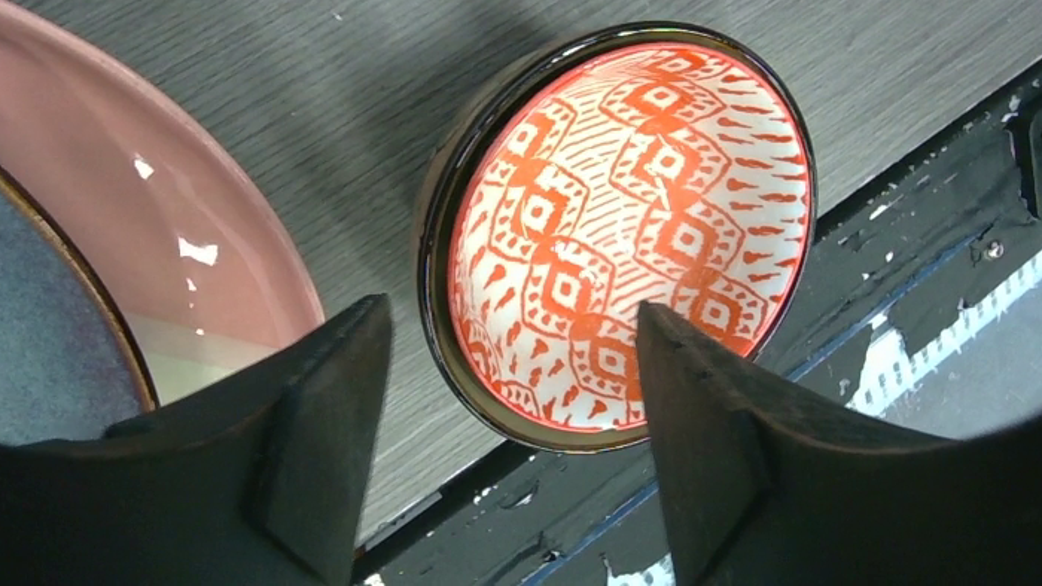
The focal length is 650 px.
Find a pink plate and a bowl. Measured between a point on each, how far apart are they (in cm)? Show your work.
Pink plate: pixel (161, 210), depth ≈ 14.5 cm
Bowl: pixel (621, 188), depth ≈ 22.7 cm
Gap across the image ≈ 11.7 cm
Depth gap = 22.7 - 14.5 = 8.2 cm
Distance = √(gap across the image² + depth gap²) = √(11.7² + 8.2²) = 14.3 cm
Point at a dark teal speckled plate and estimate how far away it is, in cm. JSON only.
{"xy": [15, 363], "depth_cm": 13.2}
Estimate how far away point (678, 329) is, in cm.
11.6
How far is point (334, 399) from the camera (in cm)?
10.0
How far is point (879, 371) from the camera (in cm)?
34.6
